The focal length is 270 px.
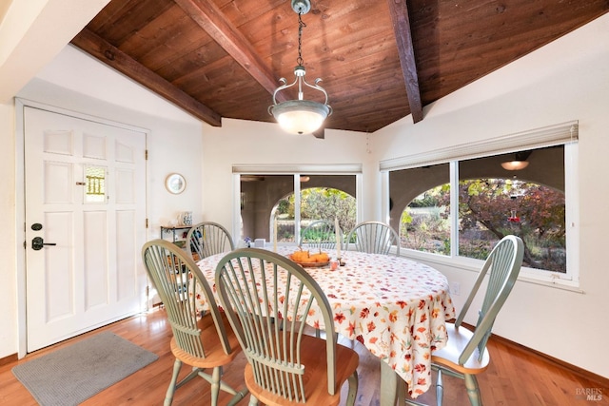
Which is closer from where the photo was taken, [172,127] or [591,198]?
[591,198]

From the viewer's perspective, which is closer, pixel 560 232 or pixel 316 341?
pixel 316 341

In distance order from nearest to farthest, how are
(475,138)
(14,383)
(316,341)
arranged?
(316,341), (14,383), (475,138)

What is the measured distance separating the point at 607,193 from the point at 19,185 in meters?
4.09

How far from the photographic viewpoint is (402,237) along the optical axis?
335 cm

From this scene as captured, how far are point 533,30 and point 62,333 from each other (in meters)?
4.29

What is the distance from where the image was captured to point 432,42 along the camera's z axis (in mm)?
2033

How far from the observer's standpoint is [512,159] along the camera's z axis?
232cm

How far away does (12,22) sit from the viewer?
1363 mm

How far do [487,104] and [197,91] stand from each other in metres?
2.88

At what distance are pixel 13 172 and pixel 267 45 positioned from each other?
214cm

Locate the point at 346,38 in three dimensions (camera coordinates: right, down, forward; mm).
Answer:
(322, -1253, 2066)

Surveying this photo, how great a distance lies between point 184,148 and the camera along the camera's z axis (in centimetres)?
328

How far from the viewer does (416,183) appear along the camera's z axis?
320 centimetres

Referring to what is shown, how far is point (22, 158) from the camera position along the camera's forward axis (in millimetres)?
2037

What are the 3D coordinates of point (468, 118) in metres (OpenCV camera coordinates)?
(1.52, -0.78, 2.51)

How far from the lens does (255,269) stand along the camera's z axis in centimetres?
168

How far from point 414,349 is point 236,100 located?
2920 millimetres

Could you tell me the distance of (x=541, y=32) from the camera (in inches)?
75.5

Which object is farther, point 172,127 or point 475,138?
point 172,127

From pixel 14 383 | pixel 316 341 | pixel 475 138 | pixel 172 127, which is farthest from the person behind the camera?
pixel 172 127

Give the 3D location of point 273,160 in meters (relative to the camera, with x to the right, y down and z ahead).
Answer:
(-0.41, -0.56, 3.57)

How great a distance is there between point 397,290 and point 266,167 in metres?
2.63
